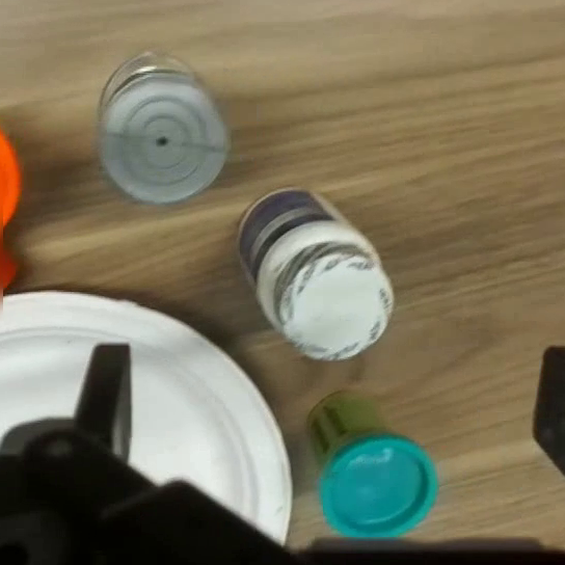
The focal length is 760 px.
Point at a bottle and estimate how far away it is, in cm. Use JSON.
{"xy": [316, 276], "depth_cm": 25.8}
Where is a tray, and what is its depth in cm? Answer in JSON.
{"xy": [195, 413], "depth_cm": 36.0}
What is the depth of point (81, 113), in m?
0.316
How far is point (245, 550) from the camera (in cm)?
8.6
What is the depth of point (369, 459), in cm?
32.3
